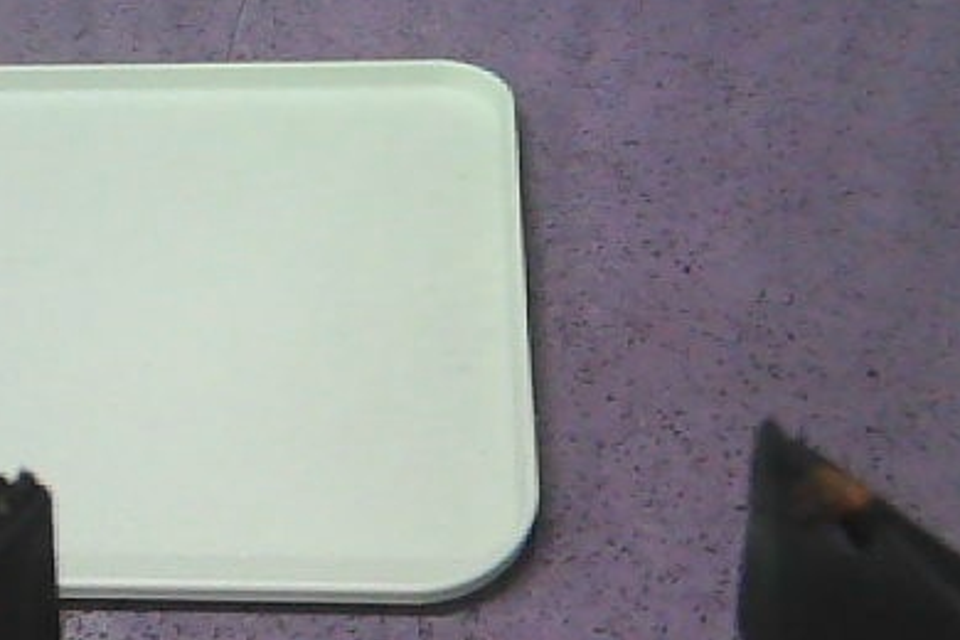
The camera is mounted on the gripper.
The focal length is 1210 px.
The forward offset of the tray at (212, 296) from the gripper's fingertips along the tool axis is 29.0 cm.
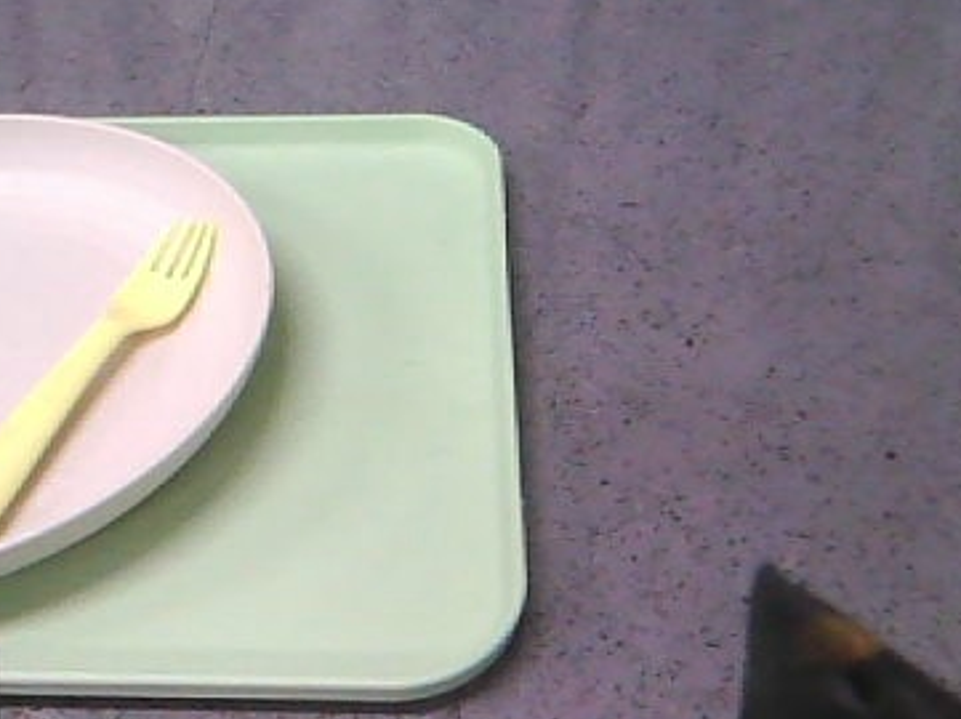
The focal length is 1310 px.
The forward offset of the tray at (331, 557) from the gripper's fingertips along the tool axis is 21.9 cm.
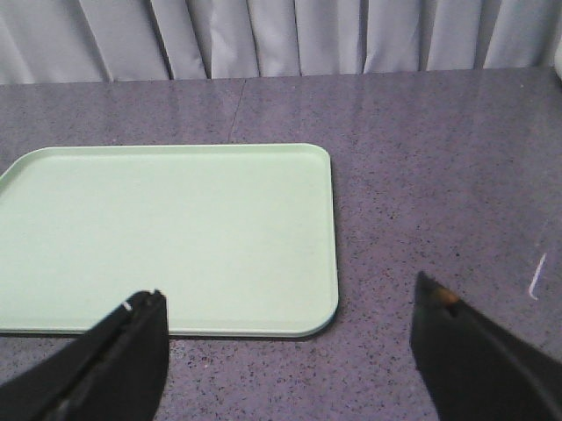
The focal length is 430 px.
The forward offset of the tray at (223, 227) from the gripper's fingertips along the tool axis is 29.0 cm.
